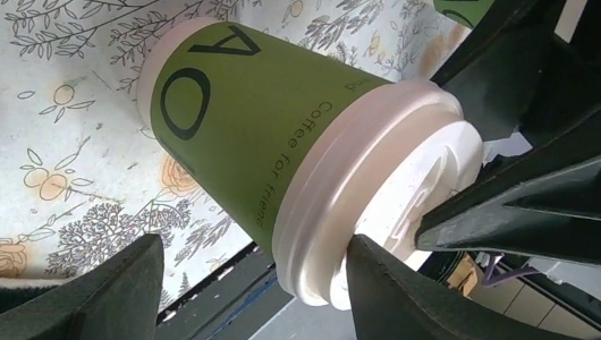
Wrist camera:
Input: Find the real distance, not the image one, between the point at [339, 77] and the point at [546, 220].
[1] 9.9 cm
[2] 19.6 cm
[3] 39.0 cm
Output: [1]
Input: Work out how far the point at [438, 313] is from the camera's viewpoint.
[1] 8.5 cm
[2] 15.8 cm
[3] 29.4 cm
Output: [1]
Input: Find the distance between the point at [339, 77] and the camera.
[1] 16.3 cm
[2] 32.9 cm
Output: [1]
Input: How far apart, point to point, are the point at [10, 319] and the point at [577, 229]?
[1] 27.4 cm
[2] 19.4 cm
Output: [2]
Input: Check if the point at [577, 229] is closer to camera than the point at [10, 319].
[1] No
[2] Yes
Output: [1]
